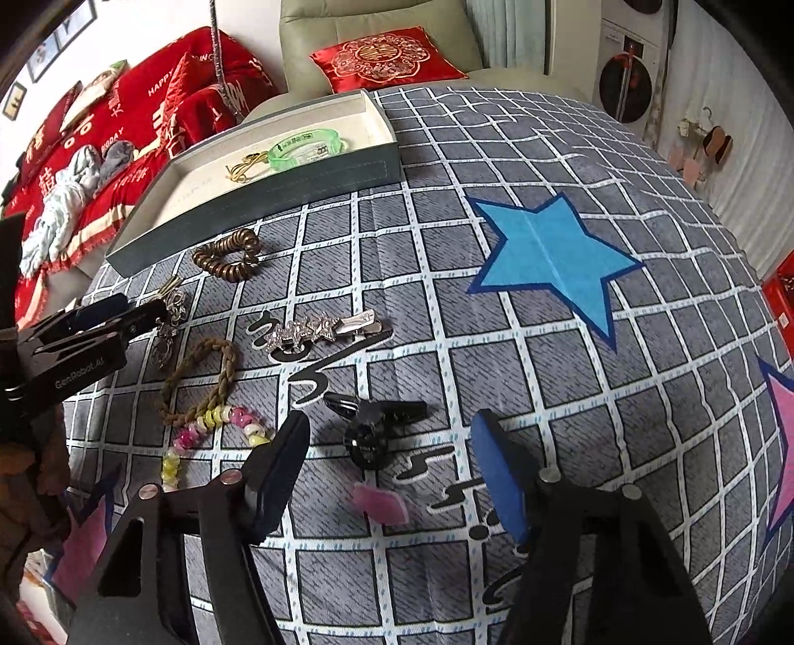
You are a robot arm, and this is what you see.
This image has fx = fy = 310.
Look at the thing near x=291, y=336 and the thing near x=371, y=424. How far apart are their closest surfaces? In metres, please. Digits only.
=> 0.026
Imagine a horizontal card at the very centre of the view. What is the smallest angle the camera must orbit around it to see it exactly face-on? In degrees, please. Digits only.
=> 33
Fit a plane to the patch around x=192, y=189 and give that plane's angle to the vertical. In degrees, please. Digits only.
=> 89
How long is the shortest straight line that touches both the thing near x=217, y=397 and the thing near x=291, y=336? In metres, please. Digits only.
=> 0.011
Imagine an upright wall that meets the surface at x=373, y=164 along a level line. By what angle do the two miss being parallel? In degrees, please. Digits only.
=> 1
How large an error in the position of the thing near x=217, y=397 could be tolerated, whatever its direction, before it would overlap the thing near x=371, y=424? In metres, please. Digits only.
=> 0.055
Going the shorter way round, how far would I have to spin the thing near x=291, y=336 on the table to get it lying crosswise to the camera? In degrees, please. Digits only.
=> 3
